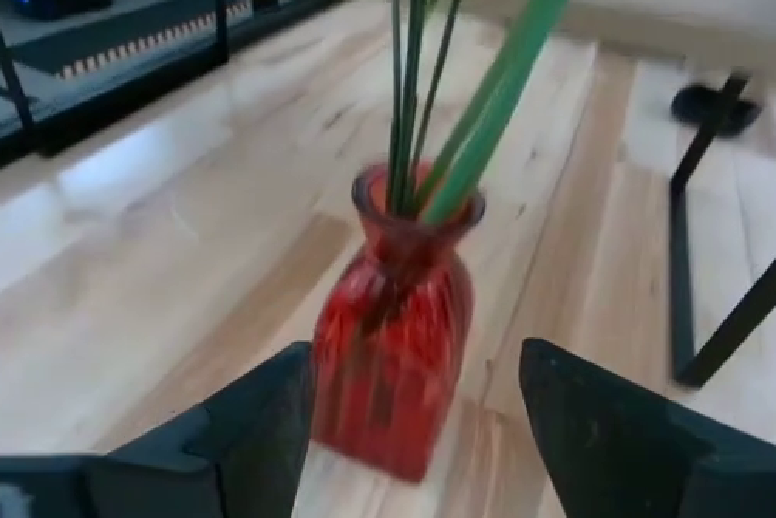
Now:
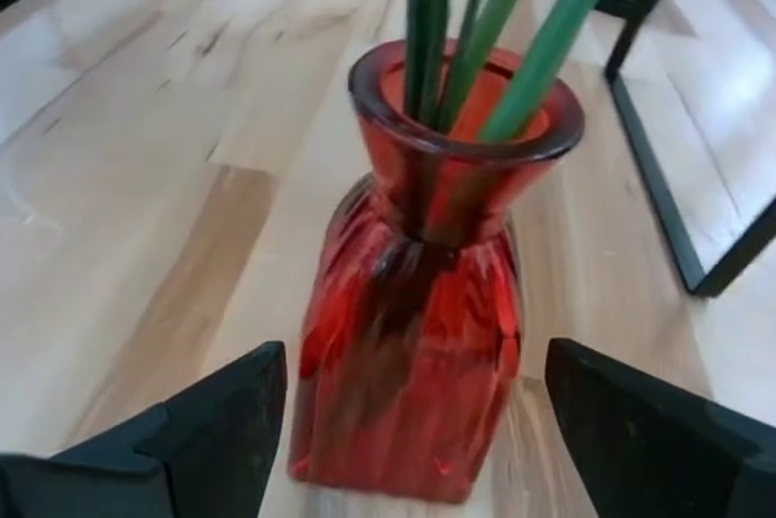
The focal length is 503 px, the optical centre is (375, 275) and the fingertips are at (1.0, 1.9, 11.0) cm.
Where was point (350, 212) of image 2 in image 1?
[356, 254]
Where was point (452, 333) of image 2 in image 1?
[403, 341]
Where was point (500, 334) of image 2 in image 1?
[439, 349]
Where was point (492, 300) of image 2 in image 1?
[435, 323]
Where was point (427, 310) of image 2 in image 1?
[389, 323]
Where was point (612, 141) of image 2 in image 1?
[655, 246]
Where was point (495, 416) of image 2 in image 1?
[442, 414]
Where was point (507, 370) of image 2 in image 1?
[449, 377]
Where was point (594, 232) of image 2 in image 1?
[605, 319]
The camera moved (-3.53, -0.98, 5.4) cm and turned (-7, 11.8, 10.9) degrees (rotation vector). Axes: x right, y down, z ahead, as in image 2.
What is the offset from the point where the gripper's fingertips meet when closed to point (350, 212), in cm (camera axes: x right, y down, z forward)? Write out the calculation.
Match in image 1: (356, 254)
Lens distortion: small
With the camera's turn undone = (356, 254) rotated by (7, -11.8, -10.9) degrees = (240, 205)
Shift in x = 240 - 350 = -110 px
Pixels from centre = 240 - 375 = -135 px
Depth = (focal length * move right - pixels from centre * move ahead) / shift = (503 * (-3.53) - (-135) * 5.4) / (-110) = (-1775.59 - (-729)) / (-110) = -1046.59 / (-110) = 9.5 cm
Right of the camera = (x - centre x) * depth / focal length = (350 - 375) * 9.5 / 503 = -0.5 cm
Down from the camera = (y - centre y) * depth / focal length = (212 - 275) * 9.5 / 503 = -1.2 cm
From the fingertips = (right, down, depth) - fingertips = (-0.5, -1.2, 9.5) - (1.0, 1.9, 11.0) = (-1.5, -3.1, -1.5) cm
Would closing now pinch that exact spot? no
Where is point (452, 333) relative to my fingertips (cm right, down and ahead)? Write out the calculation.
Match in image 1: (403, 341)
Lens distortion: small
With the camera's turn undone = (403, 341) rotated by (7, -11.8, -10.9) degrees = (306, 283)
Shift in x = 306 - 452 = -146 px
Pixels from centre = 306 - 375 = -69 px
Depth = (focal length * move right - pixels from centre * move ahead) / shift = (503 * (-3.53) - (-69) * 5.4) / (-146) = (-1775.59 - (-372.6)) / (-146) = -1402.99 / (-146) = 9.6 cm
Right of the camera = (x - centre x) * depth / focal length = (452 - 375) * 9.6 / 503 = 1.5 cm
Down from the camera = (y - centre y) * depth / focal length = (333 - 275) * 9.6 / 503 = 1.1 cm
From the fingertips = (right, down, depth) - fingertips = (1.5, 1.1, 9.6) - (1.0, 1.9, 11.0) = (0.5, -0.8, -1.4) cm
Would closing now pinch that exact spot? maybe
